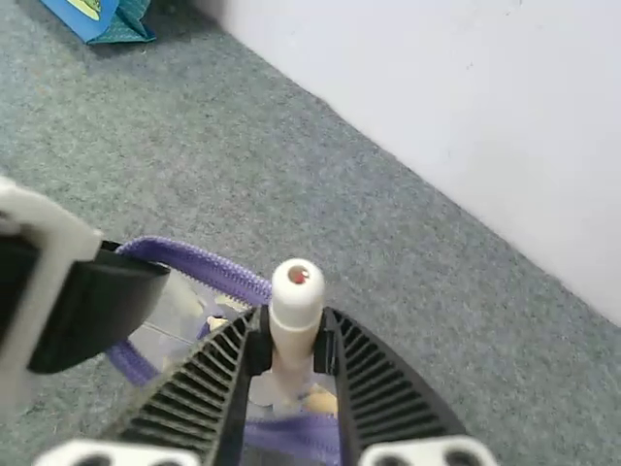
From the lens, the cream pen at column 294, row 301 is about 10.8 centimetres away.
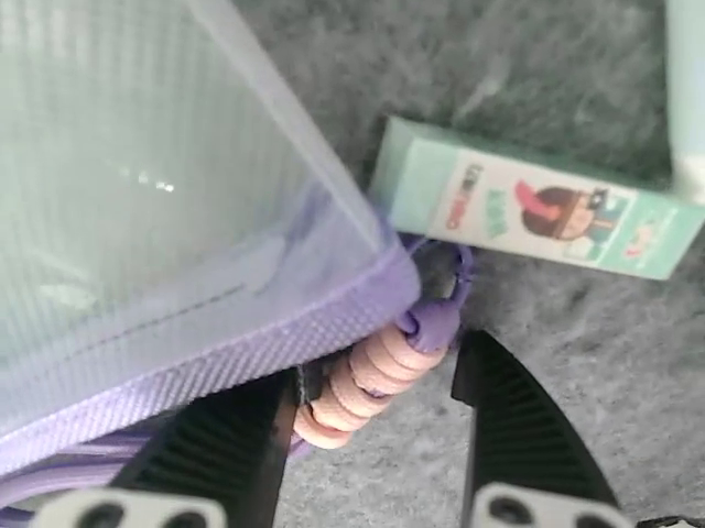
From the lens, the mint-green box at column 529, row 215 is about 9.0 centimetres away.
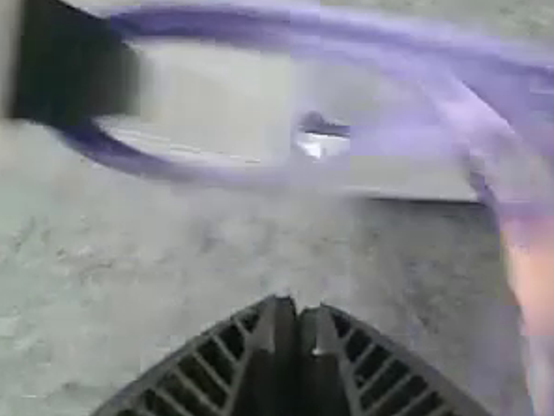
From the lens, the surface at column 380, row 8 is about 44.8 centimetres away.
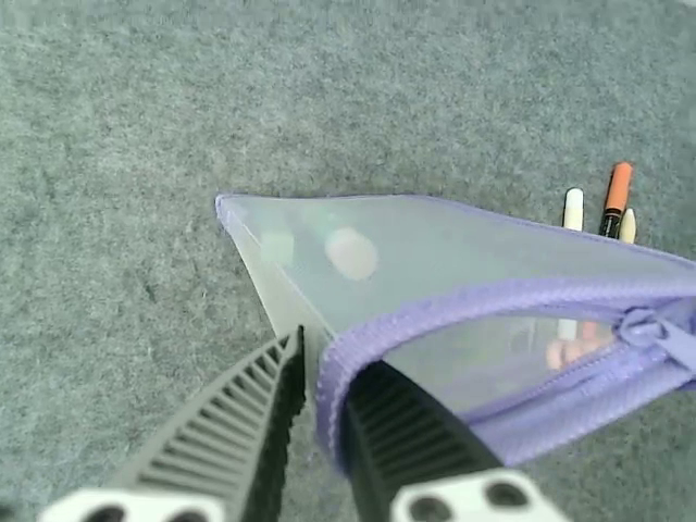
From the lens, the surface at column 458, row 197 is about 34.6 centimetres away.
